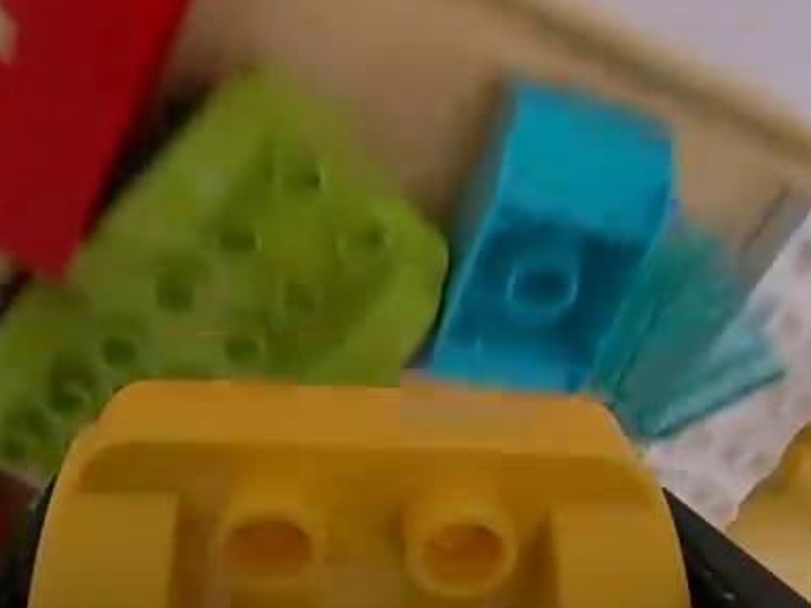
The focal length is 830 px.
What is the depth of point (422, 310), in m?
0.15
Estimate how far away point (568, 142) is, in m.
0.14
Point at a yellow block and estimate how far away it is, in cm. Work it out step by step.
Position in the image: (365, 539)
Opposite edges: (37, 561), (680, 561)
Apparent span = 680 - 37 = 643 px
True span ≈ 5.3 cm
Distance = focal length · true span / apparent span = 830 · 5.3 / 643 = 6.8 cm
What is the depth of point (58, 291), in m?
0.14
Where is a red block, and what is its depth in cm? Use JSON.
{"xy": [89, 43], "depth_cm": 11.7}
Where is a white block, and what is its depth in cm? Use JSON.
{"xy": [809, 340], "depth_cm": 17.3}
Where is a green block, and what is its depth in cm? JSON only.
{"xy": [259, 236], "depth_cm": 14.3}
